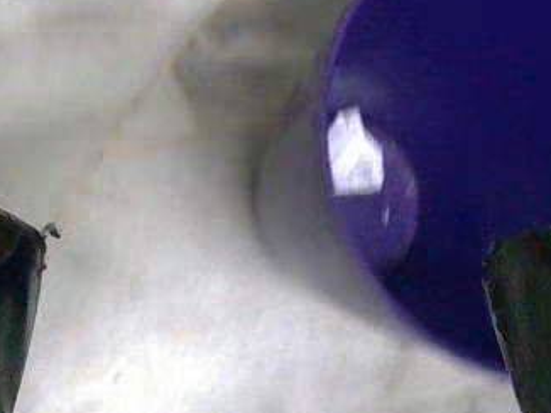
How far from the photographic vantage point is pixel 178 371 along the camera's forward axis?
23.47 inches

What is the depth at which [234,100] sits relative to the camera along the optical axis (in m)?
0.635

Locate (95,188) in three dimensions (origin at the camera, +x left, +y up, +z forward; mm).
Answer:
(159, 16, 591)

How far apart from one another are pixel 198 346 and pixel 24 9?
335mm

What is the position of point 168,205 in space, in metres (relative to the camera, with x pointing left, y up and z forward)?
(0.097, 0.001, 0.608)

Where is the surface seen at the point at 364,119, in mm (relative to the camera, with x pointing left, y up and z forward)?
(-75, 75, 603)

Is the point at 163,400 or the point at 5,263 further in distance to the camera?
the point at 163,400

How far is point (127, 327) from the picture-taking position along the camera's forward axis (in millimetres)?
587

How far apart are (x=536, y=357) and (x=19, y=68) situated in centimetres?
57.1

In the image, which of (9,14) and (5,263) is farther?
(9,14)

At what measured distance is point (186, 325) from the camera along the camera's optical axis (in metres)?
0.602

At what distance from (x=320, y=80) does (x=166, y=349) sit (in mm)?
321

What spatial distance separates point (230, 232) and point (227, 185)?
0.142 feet

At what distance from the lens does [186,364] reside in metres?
0.599

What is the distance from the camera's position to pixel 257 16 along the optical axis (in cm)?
64.8

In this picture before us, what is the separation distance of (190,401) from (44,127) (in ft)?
0.893

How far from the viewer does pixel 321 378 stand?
0.635 meters

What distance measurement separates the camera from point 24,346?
8.8 centimetres

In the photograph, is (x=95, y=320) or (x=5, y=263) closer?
(x=5, y=263)

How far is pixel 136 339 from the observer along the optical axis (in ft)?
1.930

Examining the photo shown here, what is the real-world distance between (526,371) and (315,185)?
0.286 meters
